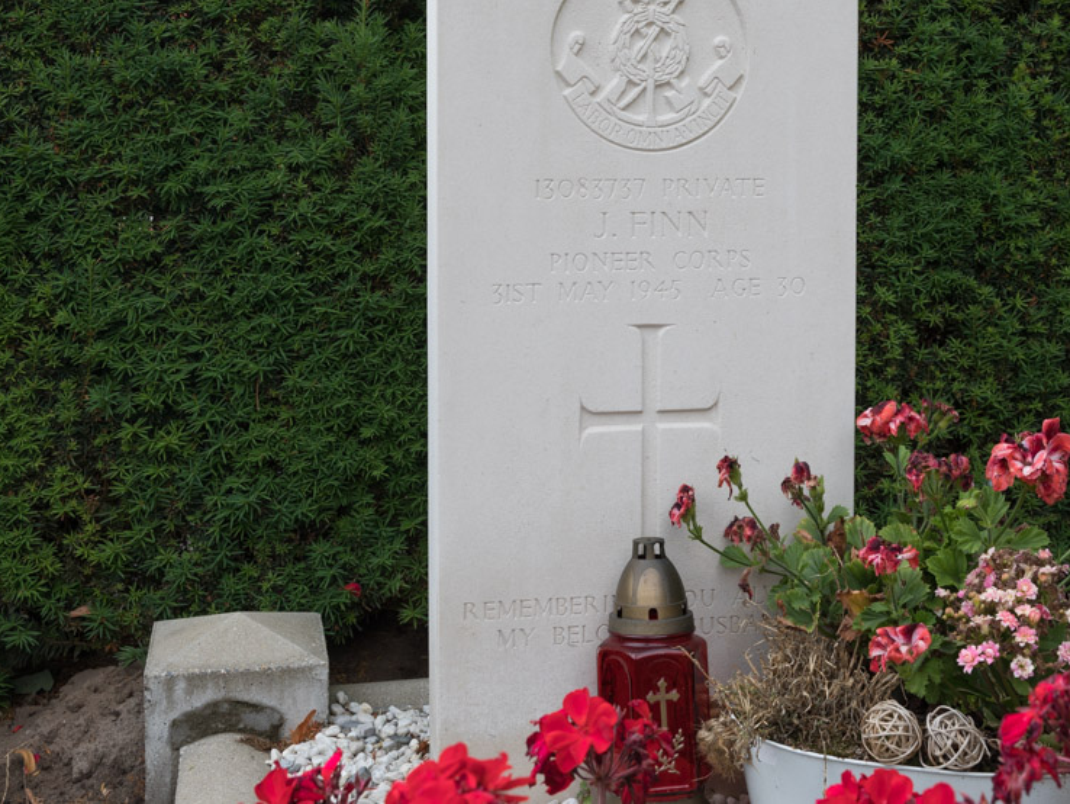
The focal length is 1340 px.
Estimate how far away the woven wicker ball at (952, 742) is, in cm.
228.1
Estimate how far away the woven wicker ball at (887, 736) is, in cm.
229.1
